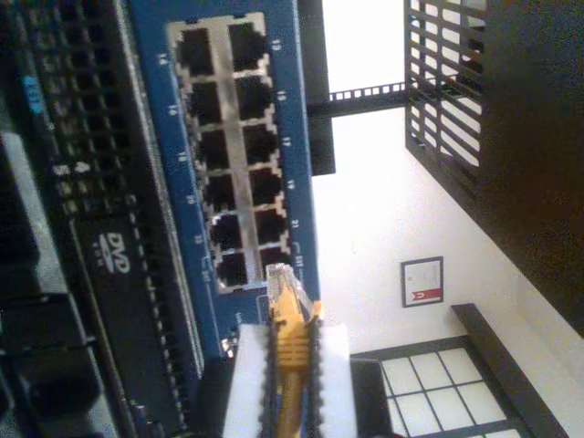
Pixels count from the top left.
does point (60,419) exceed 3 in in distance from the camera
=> yep
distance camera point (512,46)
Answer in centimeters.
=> Close to 35.2 cm.
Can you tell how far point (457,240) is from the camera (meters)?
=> Around 4.488 m.
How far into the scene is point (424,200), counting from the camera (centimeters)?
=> I'd estimate 417.5 cm.
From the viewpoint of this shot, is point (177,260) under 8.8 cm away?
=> nope
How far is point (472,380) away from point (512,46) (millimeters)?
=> Straight line: 4455 mm.
